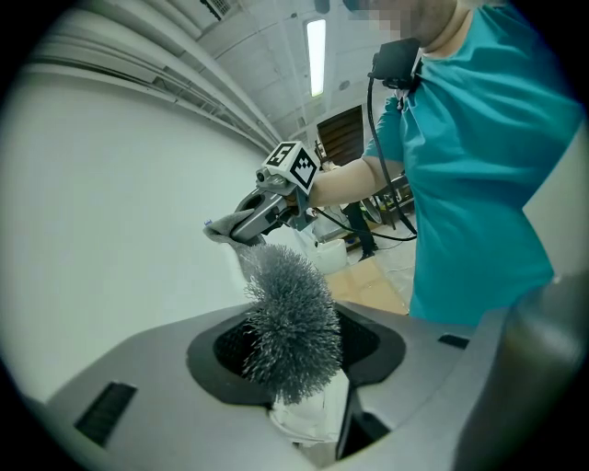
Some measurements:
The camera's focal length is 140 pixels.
From where the picture was taken, the cloth located at (221, 232) is about 0.196 meters away.
From where the picture was taken, pixel (352, 292) is about 0.797 meters away.
From where the picture was taken, pixel (338, 127) is about 2.902 meters away.
From where the picture was taken, pixel (286, 157) is about 0.207 meters away.
From where the picture was taken, pixel (258, 199) is about 0.258 meters away.
